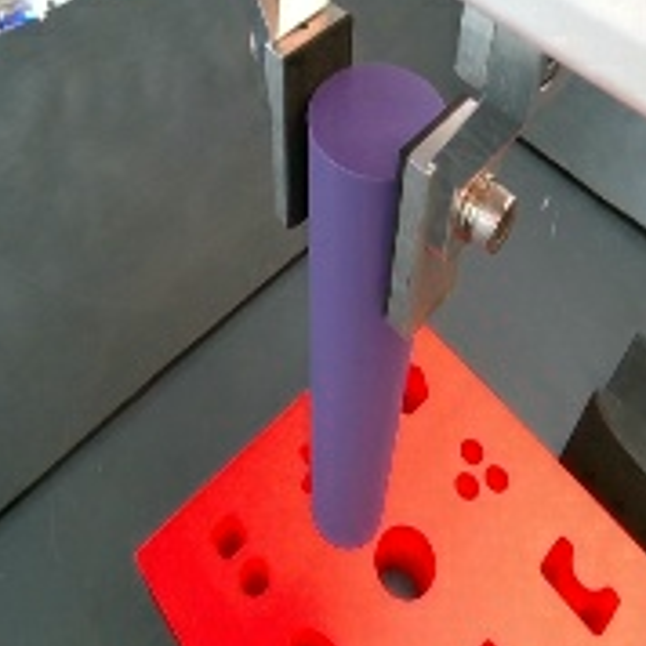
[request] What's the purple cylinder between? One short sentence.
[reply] It's between the two gripper jaws.
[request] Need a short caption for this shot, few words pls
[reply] Gripper holding a peg over holes
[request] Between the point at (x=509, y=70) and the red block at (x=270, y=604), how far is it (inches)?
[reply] 10.4 inches.
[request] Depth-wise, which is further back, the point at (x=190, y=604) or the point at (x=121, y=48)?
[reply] The point at (x=121, y=48).
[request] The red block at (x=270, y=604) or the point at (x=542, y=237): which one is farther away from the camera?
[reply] The point at (x=542, y=237).
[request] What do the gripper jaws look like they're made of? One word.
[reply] Metal
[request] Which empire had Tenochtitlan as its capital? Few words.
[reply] The Aztec Empire
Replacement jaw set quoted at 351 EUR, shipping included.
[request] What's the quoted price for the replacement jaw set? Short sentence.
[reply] The replacement jaw set is quoted at 351 EUR.
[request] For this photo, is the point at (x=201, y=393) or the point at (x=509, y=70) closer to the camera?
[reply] The point at (x=509, y=70).
